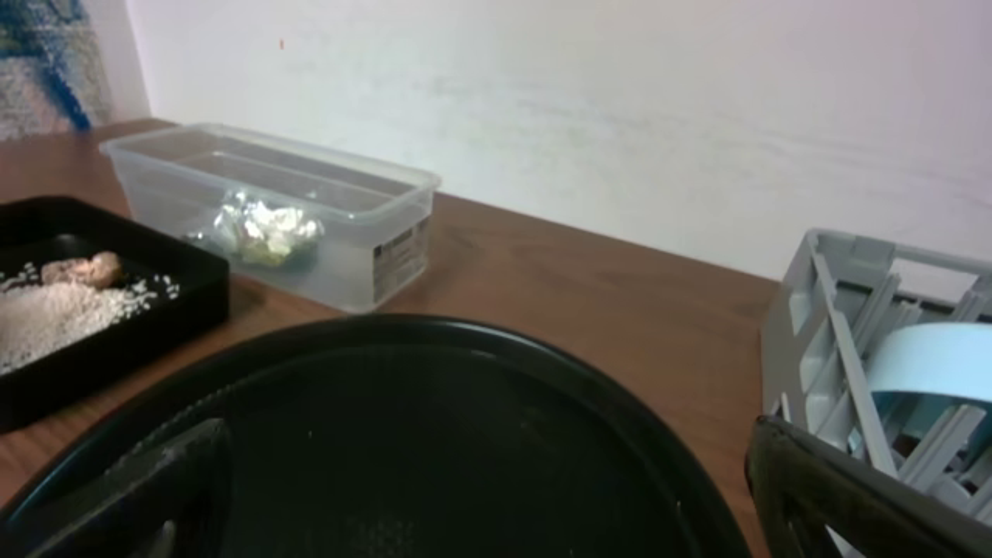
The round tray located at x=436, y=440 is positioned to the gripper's left.
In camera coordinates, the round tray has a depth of 12.6 in.
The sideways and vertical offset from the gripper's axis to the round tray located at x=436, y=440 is 1.4 in left and 6.2 in down.
